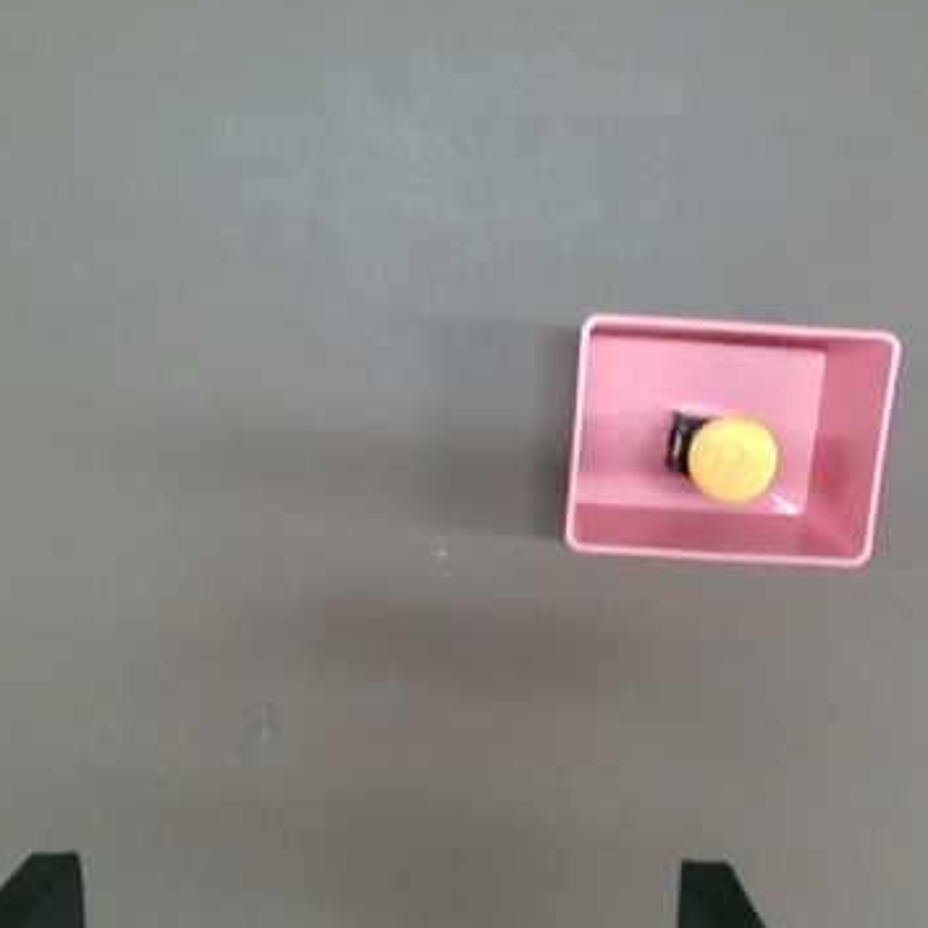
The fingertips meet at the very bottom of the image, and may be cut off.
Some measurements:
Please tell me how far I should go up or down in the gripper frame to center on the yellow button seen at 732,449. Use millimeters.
You'd move 56 mm up.

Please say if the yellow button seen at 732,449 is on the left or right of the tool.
Right, that's it.

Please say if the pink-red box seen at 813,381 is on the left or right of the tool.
Right, that's it.

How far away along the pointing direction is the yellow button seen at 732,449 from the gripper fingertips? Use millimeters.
Estimated 294 mm.

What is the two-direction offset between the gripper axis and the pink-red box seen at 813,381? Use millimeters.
Shift 200 mm right and 88 mm up.

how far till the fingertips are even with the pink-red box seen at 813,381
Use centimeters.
Approx. 37.3 cm.

